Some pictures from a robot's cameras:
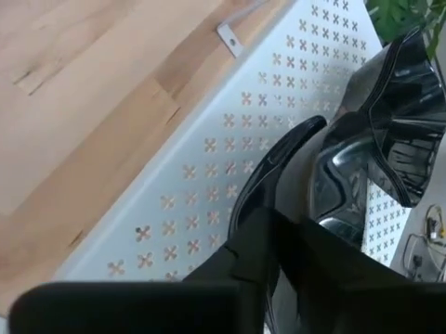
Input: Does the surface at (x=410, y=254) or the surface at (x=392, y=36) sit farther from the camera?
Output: the surface at (x=410, y=254)
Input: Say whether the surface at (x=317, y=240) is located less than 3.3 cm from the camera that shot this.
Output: no
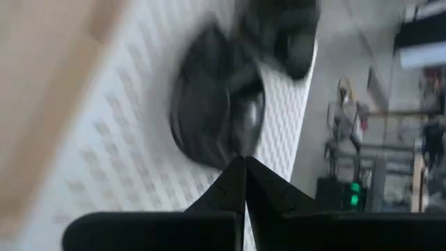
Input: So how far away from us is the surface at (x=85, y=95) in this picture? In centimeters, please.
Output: 12.1 cm
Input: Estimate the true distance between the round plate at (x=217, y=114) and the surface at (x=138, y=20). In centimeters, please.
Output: 7.5 cm
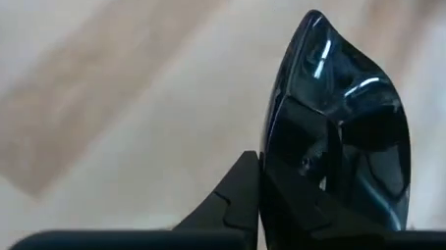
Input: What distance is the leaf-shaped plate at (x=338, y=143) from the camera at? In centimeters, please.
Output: 12.4 cm
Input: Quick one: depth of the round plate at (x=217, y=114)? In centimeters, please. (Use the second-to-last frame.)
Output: 15.2 cm
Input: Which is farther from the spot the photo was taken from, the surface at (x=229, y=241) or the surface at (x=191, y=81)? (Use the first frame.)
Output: the surface at (x=191, y=81)
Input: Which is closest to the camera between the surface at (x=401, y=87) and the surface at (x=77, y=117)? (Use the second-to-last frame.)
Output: the surface at (x=77, y=117)
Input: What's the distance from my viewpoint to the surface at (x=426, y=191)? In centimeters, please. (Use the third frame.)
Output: 28.2 cm
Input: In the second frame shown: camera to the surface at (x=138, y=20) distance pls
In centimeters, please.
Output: 13.7 cm
